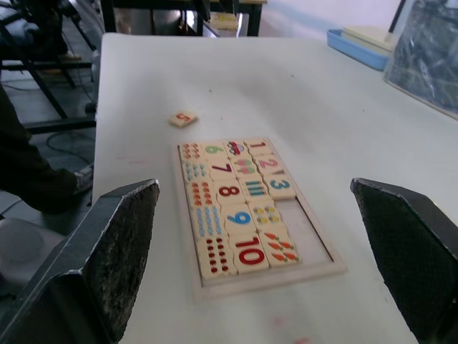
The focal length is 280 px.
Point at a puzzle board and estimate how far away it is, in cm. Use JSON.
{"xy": [253, 234], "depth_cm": 24.5}
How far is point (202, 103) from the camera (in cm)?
44.2
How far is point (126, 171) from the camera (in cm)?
30.4
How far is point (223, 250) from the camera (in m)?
0.230
